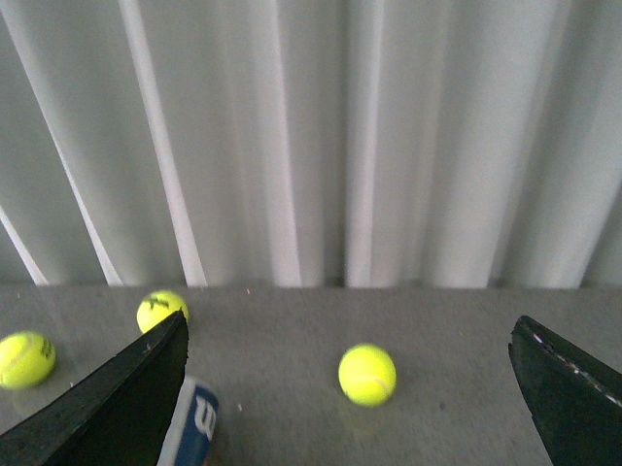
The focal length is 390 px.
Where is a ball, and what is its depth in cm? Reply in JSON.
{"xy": [368, 373], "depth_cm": 44.0}
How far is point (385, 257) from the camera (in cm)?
62.7
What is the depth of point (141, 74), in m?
0.47
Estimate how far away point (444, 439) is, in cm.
42.5
